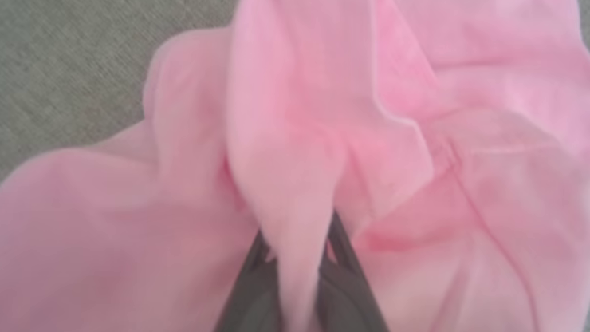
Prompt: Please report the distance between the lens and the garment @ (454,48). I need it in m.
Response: It's roughly 0.152 m from the lens.

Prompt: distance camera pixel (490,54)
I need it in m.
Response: Somewhere near 0.154 m.

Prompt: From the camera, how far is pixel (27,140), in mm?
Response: Its depth is about 136 mm.

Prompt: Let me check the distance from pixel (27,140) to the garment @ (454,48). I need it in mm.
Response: Looks like 160 mm.

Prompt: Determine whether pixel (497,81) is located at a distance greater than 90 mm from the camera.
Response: yes

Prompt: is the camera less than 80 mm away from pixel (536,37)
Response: no

